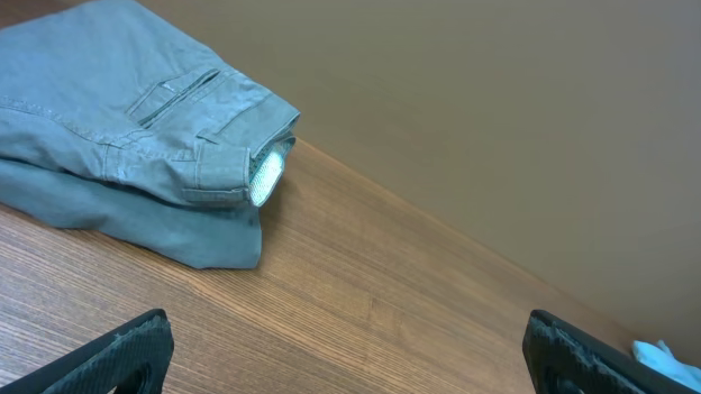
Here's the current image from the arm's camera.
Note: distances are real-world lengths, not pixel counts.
Q: I'm wondering how far point column 15, row 369 is from point column 615, row 267.
A: 795 millimetres
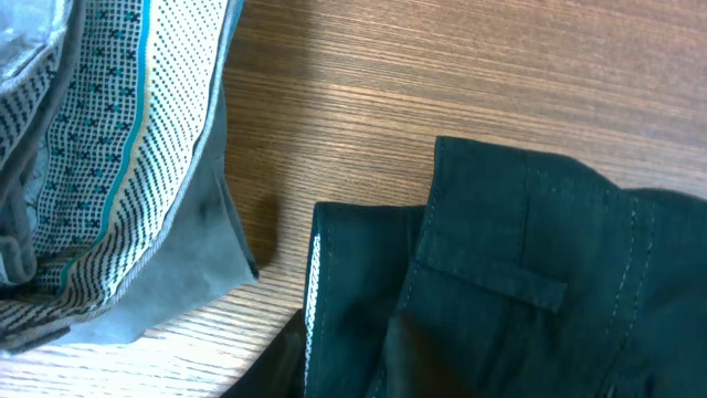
Q: I'm wondering how far point column 254, row 197 is from point column 447, row 124.
A: 96 millimetres
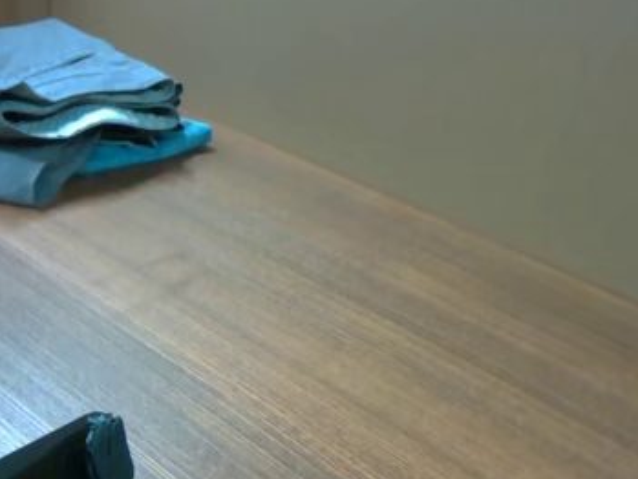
Q: I'm wondering how far point column 302, row 276 is from point column 501, row 103.
A: 271 millimetres
